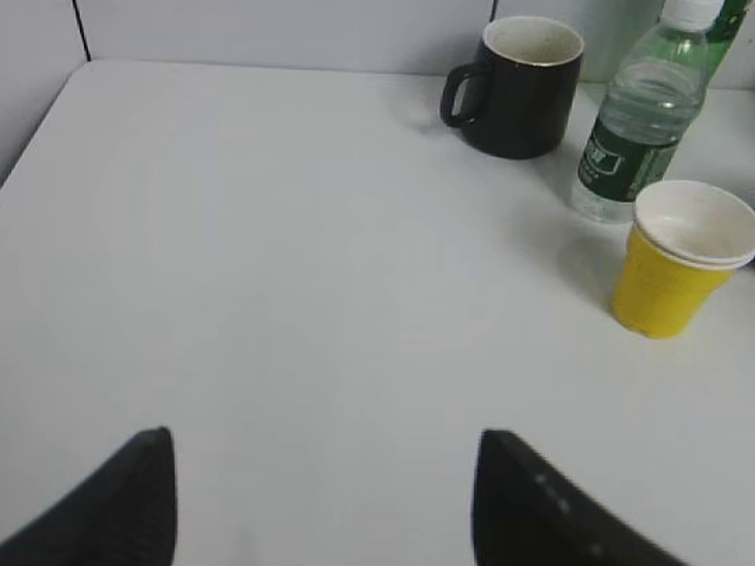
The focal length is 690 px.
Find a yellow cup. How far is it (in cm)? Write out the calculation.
Pixel: (680, 257)
Edges: (669, 338), (704, 184)
Size in the image = √((704 - 669)² + (338 - 184)²) = 158 px
Actual size ≈ 9.9 cm
Distance from the camera = focal length × actual size / size in the image = 690 × 9.9 / 158 = 43.2 cm
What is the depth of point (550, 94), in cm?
54.4
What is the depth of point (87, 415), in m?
0.403
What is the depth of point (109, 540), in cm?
8.8
